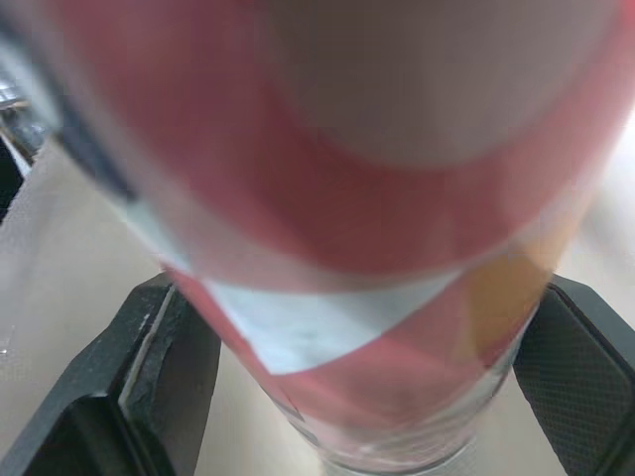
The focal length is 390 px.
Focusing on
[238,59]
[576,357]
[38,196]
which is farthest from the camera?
[38,196]

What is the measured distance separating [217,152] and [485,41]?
0.036 metres

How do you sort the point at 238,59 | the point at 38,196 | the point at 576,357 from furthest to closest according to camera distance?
the point at 38,196 → the point at 576,357 → the point at 238,59

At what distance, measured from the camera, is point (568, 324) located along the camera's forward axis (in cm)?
6.7

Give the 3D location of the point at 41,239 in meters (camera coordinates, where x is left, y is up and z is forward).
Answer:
(0.146, -0.001, 0.202)

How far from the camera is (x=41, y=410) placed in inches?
2.16

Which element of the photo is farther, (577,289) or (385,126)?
(577,289)

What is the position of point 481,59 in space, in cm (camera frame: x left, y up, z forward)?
(-2.0, 2.2, 4.7)

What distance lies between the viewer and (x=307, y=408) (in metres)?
0.066

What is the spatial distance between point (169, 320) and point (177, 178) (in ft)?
0.081

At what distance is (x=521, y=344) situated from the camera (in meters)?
0.078

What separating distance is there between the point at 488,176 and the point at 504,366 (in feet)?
0.140

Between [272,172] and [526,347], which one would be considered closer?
[272,172]

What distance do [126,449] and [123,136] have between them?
0.046 m

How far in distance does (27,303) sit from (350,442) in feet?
0.558

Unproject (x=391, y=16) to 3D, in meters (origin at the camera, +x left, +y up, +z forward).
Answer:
(-0.008, 0.024, 0.042)

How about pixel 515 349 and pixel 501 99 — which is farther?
pixel 515 349

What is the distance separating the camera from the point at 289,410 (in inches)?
2.87

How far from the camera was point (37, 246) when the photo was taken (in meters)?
0.199

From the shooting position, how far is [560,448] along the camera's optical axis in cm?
6.9

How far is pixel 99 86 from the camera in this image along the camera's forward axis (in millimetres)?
52

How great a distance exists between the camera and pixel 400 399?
6.1 centimetres

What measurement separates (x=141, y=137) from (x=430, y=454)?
76 millimetres
